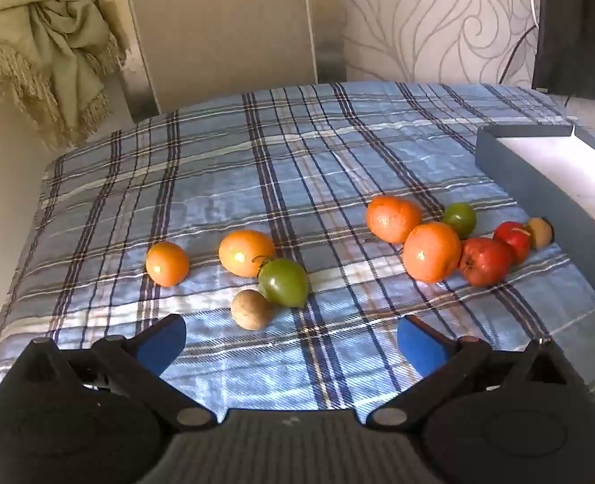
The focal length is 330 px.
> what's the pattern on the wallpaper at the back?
swirling curved lines
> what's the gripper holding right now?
nothing
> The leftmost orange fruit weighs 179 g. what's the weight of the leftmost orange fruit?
179 g
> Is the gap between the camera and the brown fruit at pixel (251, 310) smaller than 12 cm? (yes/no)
No.
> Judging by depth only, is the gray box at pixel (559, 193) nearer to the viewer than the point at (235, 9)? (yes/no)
Yes.
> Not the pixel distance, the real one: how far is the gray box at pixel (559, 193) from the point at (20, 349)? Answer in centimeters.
44.0 cm.
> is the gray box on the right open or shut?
open
